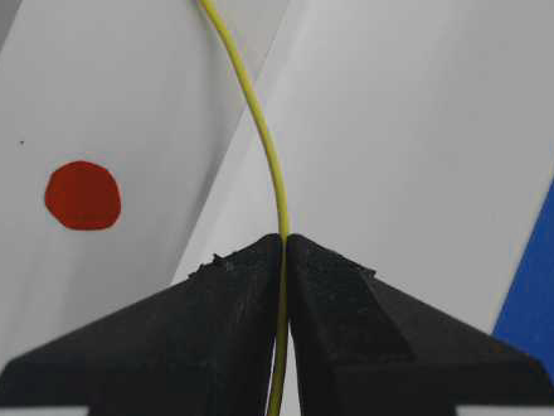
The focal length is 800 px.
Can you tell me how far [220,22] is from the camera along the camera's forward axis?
6.80 inches

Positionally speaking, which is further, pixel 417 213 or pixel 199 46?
pixel 417 213

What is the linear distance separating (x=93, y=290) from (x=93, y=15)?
0.061m

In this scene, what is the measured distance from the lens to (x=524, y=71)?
217mm

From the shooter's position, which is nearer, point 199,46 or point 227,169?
point 199,46

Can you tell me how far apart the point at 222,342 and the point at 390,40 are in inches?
5.59

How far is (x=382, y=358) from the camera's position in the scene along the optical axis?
82 millimetres

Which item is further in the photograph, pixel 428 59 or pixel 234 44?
pixel 428 59

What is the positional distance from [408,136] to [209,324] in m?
0.132

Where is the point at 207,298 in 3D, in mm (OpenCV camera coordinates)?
(-9, 12, 106)

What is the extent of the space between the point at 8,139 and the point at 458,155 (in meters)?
0.115

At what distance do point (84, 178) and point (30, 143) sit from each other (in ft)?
0.045

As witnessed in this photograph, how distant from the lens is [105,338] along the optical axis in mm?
86

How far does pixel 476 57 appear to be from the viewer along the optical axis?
0.214m

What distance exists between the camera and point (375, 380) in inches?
2.94

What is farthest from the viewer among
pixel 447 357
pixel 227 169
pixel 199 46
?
pixel 227 169

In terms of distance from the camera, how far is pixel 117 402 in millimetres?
71

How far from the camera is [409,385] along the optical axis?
0.074 metres

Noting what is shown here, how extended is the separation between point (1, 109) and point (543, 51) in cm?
14.1

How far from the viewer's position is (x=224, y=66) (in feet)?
0.599

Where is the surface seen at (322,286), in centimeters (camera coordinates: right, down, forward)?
(0.7, 1.2, 11.7)

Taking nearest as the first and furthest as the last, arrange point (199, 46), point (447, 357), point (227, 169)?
point (447, 357)
point (199, 46)
point (227, 169)

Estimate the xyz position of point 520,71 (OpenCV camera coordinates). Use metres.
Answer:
(0.066, -0.037, 0.217)
